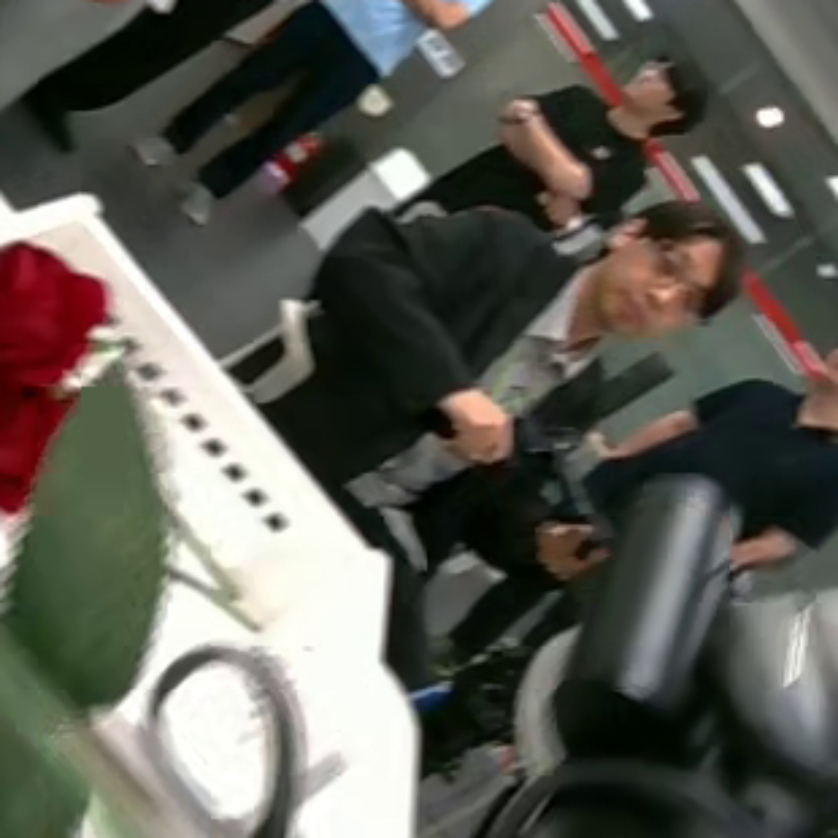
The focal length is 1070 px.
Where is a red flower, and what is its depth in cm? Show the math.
Location: (31, 317)
Endpoints: (0, 370), (61, 262)
Size in the image = sqrt((61 - 0)^2 + (370 - 262)^2) = 124 px
True size: about 7.3 cm
Distance = focal length * true size / size in the image = 1070 * 7.3 / 124 = 63.0 cm
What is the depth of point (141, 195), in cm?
378.6
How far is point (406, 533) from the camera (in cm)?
175.4
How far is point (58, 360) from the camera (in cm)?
61.0
